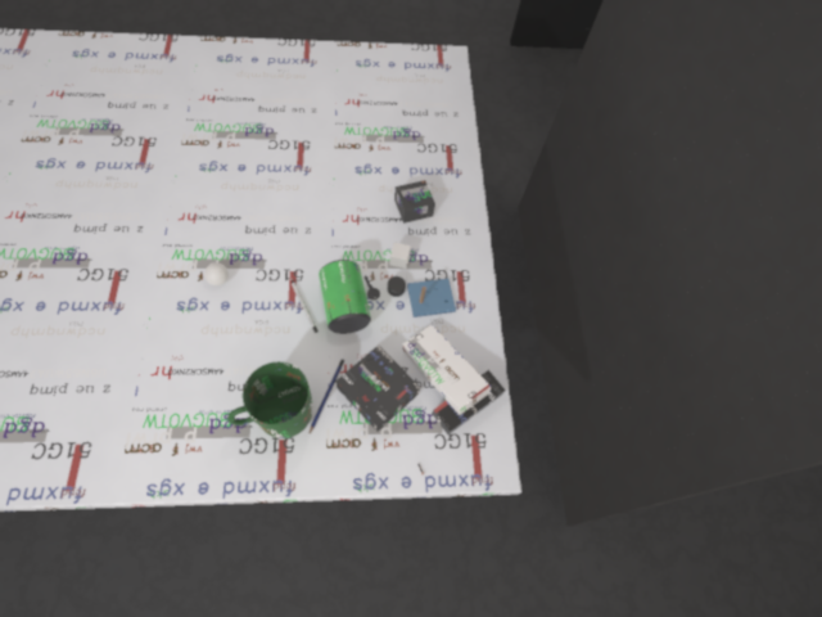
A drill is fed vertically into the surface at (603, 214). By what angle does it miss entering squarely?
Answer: 90 deg
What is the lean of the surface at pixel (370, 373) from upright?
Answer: 89 deg
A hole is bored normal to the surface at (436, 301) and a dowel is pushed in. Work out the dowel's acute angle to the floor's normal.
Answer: 0 deg
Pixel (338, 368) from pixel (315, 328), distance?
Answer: 84mm
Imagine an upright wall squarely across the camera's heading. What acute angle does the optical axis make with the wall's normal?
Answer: 64 deg
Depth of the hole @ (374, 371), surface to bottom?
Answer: 3mm
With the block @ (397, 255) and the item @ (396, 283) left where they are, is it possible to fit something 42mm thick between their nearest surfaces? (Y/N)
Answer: N
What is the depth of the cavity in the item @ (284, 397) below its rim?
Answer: 97mm
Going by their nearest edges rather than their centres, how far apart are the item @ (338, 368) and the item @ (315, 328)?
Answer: 65mm
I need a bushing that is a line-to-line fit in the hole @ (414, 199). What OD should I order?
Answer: 28mm
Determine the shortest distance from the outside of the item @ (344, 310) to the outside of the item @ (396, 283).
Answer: 45mm
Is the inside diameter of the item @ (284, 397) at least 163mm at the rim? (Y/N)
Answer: N
